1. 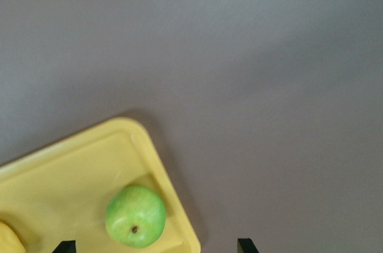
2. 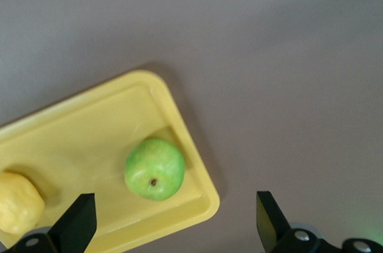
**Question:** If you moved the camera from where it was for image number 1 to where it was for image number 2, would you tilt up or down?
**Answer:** down

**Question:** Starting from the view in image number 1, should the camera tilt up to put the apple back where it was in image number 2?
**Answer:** no

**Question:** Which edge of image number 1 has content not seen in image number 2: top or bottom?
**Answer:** top

